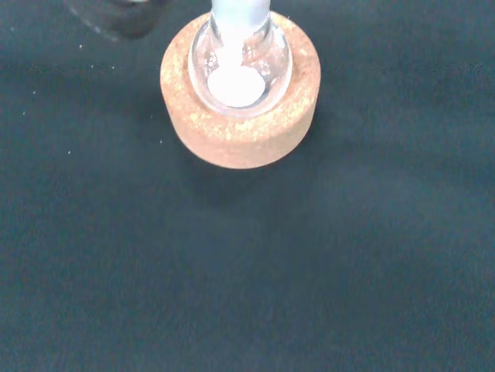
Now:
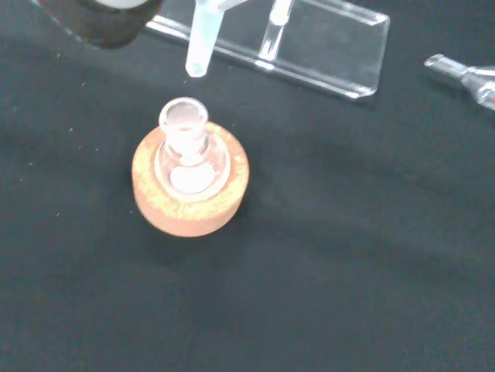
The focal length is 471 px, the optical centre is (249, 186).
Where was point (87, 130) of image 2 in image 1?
[101, 44]
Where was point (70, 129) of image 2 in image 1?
[80, 46]
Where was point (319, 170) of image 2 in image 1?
[417, 63]
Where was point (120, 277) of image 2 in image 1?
[159, 226]
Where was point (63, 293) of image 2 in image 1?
[88, 252]
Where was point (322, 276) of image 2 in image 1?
[439, 206]
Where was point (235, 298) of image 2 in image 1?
[317, 245]
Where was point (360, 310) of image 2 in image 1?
out of view
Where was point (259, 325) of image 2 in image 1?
[354, 279]
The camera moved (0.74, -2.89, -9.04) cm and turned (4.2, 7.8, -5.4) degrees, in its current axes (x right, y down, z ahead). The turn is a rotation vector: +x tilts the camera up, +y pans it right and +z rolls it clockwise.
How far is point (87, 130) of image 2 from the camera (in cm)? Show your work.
Match in image 1: (101, 44)
Lens distortion: small
With the camera's turn undone = (101, 44) rotated by (-4.2, -7.8, 5.4) degrees = (44, 58)
Parallax in y = 58 - 130 = -72 px
Pixels from centre = 58 - 186 = -128 px
Depth = (focal length · move down - pixels from centre · move ahead) / parallax = (471 · (-2.89) - (-128) · (-9.04)) / (-72) = (-1361.19 - 1157.12) / (-72) = -2518.31 / (-72) = 35.0 cm
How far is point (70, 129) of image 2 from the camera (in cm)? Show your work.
Match in image 1: (80, 46)
Lens distortion: small
With the camera's turn undone = (80, 46) rotated by (-4.2, -7.8, 5.4) degrees = (21, 57)
Parallax in y = 57 - 129 = -72 px
Pixels from centre = 57 - 186 = -129 px
Depth = (focal length · move down - pixels from centre · move ahead) / parallax = (471 · (-2.89) - (-129) · (-9.04)) / (-72) = (-1361.19 - 1166.16) / (-72) = -2527.35 / (-72) = 35.1 cm
